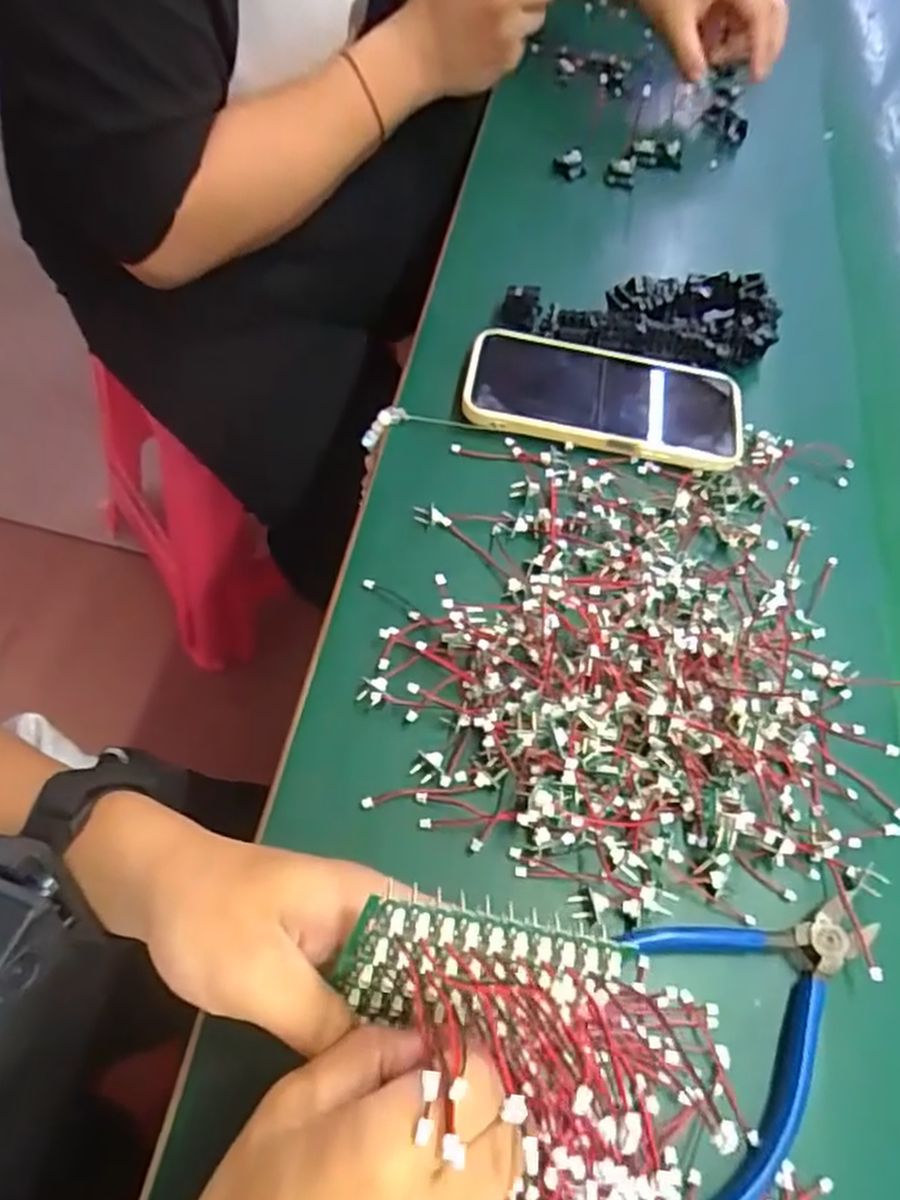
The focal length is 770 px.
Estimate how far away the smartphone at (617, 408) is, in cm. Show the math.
Edge pixels: (465, 373), (742, 429)
True size across the view ≈ 17.4 cm
Size in the image = sqrt((742 - 465)^2 + (429 - 373)^2) = 283 px
Depth = focal length * true size / size in the image = 770 * 17.4 / 283 = 47.3 cm
